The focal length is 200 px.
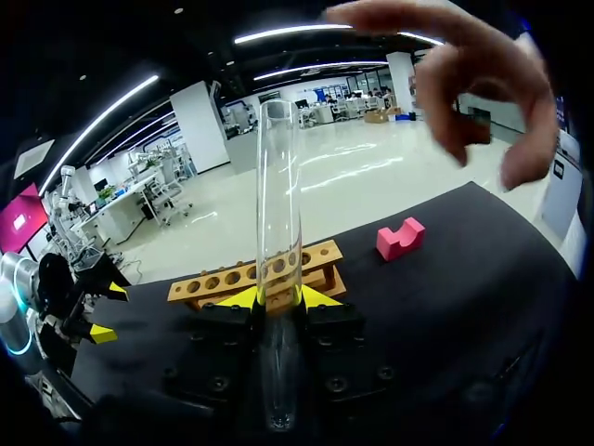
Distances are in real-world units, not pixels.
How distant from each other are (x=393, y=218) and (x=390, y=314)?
22.1cm

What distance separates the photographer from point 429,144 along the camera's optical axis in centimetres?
279.5

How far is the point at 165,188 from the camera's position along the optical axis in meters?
2.751

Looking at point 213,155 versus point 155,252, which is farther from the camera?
point 213,155

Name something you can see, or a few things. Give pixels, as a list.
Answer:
- clear test tube (279, 186)

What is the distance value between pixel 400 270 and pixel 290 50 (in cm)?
537.6

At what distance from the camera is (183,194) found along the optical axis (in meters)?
3.686

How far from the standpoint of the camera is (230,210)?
8.239 ft

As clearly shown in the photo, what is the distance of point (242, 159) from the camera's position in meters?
3.644

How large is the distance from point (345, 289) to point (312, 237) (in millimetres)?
1413

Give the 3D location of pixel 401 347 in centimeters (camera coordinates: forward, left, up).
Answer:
(16.4, -13.9, -15.6)

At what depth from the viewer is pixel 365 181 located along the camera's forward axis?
2.274 meters

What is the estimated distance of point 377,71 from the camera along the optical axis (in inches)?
186.48

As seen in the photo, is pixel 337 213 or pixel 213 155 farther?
pixel 213 155

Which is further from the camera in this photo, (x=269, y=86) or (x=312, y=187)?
(x=269, y=86)

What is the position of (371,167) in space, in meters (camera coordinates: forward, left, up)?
(2.564, -1.243, 0.696)

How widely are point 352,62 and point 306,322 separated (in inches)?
273.66

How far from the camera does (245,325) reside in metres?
0.075
